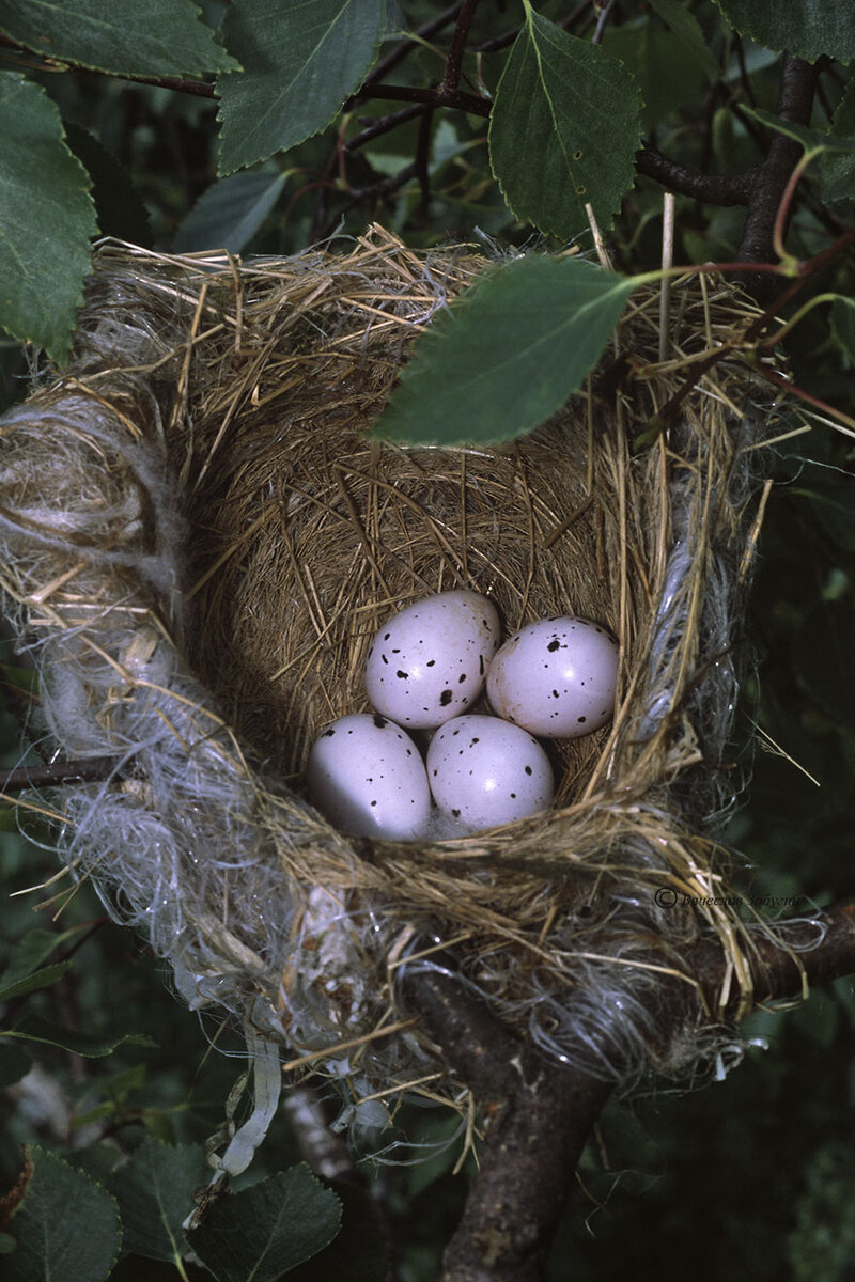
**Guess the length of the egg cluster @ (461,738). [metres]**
That's around 0.061 m.

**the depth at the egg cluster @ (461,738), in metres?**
It's 0.281 m away.

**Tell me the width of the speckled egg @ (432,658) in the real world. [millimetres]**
The speckled egg @ (432,658): about 22 mm.

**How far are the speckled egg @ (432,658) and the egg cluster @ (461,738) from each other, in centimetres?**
I get 1.6 cm.

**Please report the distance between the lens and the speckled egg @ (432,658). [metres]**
0.286 m, roughly.

